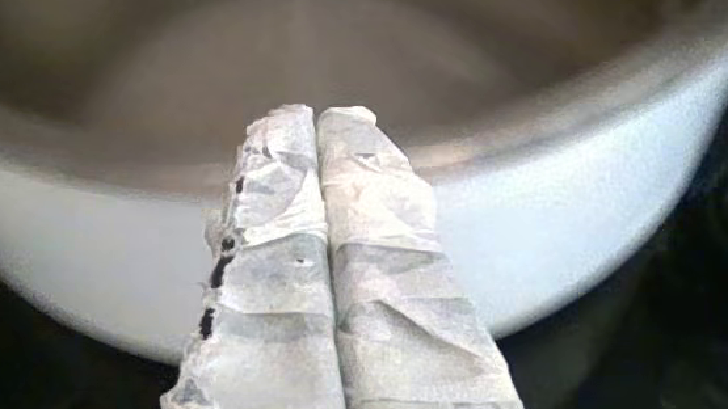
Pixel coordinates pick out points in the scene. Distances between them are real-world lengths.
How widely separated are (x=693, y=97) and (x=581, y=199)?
0.04 m

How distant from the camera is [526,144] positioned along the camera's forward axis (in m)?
0.21

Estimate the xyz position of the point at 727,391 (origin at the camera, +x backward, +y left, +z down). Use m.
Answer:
(-0.287, -0.113, 0.059)

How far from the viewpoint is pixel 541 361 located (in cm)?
28.8

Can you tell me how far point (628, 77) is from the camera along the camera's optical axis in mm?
207

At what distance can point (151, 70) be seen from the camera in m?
0.35

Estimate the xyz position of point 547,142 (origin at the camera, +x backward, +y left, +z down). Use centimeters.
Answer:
(-20.7, -4.2, -1.5)

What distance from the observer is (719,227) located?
325 mm

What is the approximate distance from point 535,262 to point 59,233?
133 millimetres

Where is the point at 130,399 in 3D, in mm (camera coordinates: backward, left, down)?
(-271, 76, 63)

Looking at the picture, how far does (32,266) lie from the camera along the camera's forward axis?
0.818 ft

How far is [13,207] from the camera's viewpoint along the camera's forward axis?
0.718 ft

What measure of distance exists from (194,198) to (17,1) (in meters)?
0.19

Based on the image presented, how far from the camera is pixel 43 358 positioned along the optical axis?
27.6cm

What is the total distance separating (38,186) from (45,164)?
11 millimetres

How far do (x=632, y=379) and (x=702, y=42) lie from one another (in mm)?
121

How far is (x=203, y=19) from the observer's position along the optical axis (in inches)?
14.66
